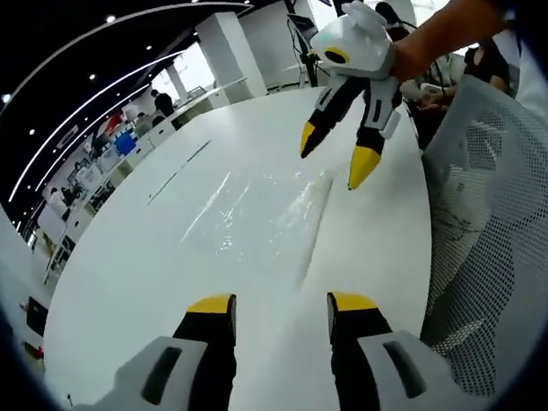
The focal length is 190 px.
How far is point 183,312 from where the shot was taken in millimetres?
188

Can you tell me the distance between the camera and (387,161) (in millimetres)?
255

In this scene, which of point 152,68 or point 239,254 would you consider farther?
point 152,68

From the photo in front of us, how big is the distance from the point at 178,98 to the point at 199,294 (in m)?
6.671

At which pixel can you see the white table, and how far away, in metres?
(148, 261), 0.273 metres

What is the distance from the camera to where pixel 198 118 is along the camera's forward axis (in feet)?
3.376

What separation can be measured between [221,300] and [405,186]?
0.824 ft

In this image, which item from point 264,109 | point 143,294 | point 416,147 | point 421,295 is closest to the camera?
point 421,295

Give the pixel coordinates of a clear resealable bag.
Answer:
(259, 215)

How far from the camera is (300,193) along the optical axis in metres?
0.267

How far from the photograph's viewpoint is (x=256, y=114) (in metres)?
0.631

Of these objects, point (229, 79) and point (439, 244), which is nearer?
point (439, 244)

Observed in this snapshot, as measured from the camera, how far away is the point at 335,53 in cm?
13.5

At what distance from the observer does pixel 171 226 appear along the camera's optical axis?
31.9 cm

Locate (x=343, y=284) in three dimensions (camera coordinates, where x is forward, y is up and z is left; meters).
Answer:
(0.162, -0.075, -0.066)

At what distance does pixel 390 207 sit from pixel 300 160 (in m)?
0.177

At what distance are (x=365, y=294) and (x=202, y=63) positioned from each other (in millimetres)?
6081

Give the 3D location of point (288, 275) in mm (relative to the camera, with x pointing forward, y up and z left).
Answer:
(188, -72, -15)

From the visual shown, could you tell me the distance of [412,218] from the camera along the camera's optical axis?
0.178m
